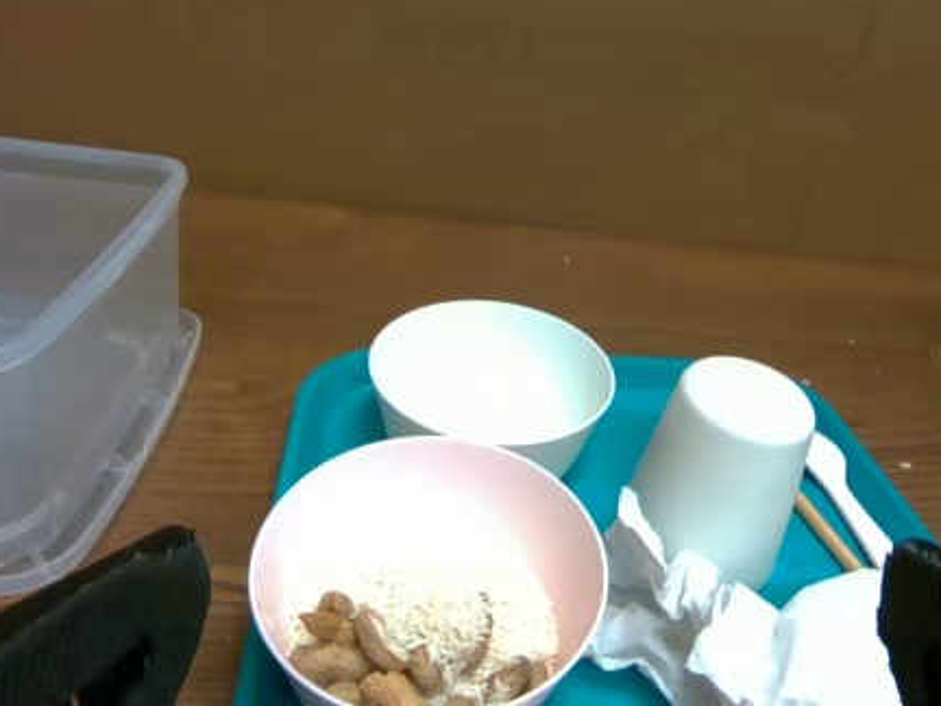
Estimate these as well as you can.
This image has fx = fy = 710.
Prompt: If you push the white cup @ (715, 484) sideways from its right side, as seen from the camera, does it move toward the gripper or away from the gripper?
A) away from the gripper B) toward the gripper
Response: B

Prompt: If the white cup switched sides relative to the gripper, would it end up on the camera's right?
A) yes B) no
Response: B

